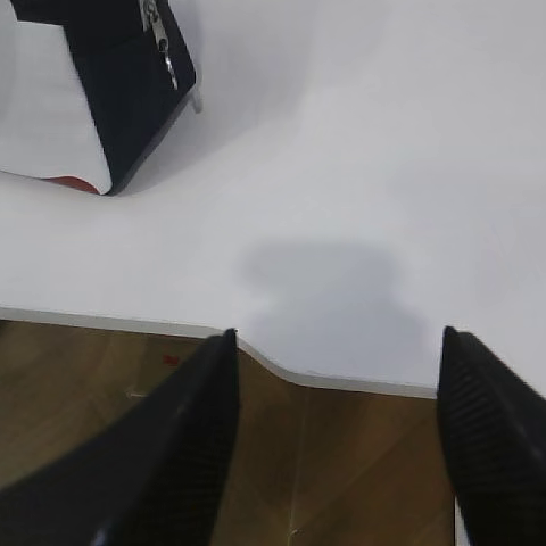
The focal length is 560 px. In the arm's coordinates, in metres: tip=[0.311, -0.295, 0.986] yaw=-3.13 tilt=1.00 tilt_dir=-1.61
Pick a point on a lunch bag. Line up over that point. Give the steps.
Lunch bag: at (102, 80)
Going straight down, the gripper lands at: (304, 510)
Offset right in the picture ~ -0.128 m
Offset up in the picture ~ 0.231 m
Picture right, in the arm's axes = (cos(yaw), sin(yaw)) = (cos(-3.13), sin(-3.13)) = (-1.000, -0.012)
Picture up, in the arm's axes = (-sin(yaw), cos(yaw)) = (0.012, -1.000)
Move = offset right * picture right + offset up * picture up = -0.128 * (-1.000, -0.012) + 0.231 * (0.012, -1.000) = (0.131, -0.229) m
Target = tip + move = (0.311, -0.295) + (0.131, -0.229) = (0.442, -0.524) m
Length of the move = sqrt(0.131**2 + (-0.229)**2) = 0.264 m
Already lined up (within 0.02 m)? 0.264 >= 0.02, so no
